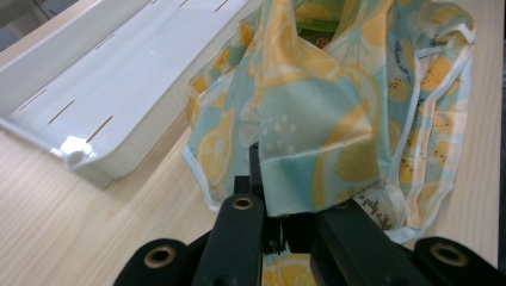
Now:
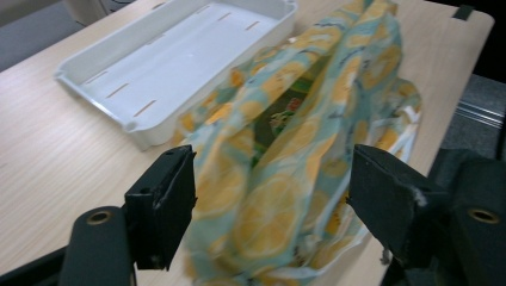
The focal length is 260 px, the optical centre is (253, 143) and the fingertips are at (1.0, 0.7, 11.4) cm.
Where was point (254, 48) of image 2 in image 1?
[229, 28]
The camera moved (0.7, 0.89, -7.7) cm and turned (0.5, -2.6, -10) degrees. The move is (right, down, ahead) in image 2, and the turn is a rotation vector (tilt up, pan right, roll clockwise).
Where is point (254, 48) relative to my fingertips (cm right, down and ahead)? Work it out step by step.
In image 1: (229, 28)
Lens distortion: small
Corrected for the turn = (229, 28) rotated by (-0.5, 2.6, 10) degrees = (261, 29)
Disparity in y = 29 − 48 = -19 px
Pixels from centre = 29 − 143 = -114 px
Depth = (focal length × move down − pixels from centre × move ahead) / disparity = (260 × 0.89 − (-114) × (-7.7)) / (-19) = (231.4 − 877.8) / (-19) = -646.4 / (-19) = 34.0 cm
Right of the camera = (x − centre x) × depth / focal length = (254 − 253) × 34.0 / 260 = 0.1 cm
Down from the camera = (y − centre y) × depth / focal length = (48 − 143) × 34.0 / 260 = -12.4 cm
Offset = (right, down, depth) − fingertips = (0.1, -12.4, 34.0) − (1.0, 0.7, 11.4) = (-0.9, -13.1, 22.6) cm
Would the fingertips close on that exact spot? no
